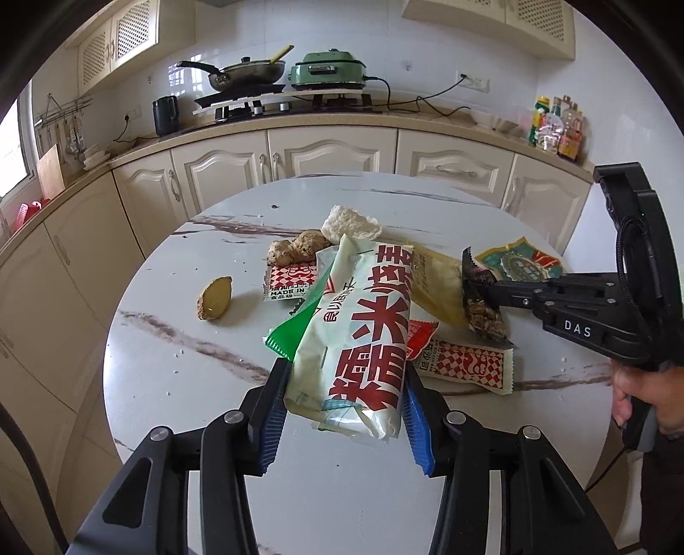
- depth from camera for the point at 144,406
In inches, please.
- Looks like 5.8 inches.
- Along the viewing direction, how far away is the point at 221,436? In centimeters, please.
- 6.6 centimeters, roughly.
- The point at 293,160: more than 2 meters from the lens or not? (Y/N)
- N.
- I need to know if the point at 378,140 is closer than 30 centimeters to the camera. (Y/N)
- N.
